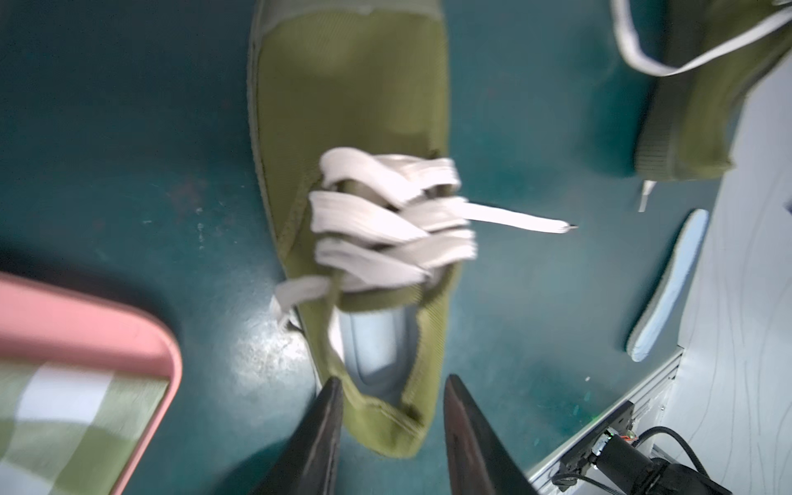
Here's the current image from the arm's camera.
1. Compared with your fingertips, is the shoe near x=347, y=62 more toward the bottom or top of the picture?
top
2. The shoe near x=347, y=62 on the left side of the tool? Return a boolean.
true
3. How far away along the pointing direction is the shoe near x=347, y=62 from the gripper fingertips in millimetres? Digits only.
62
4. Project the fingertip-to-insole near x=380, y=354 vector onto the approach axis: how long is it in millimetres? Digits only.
70
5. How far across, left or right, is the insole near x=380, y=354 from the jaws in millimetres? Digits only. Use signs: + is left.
8
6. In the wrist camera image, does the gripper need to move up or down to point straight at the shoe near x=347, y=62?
up
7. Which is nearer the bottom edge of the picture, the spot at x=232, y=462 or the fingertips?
the spot at x=232, y=462
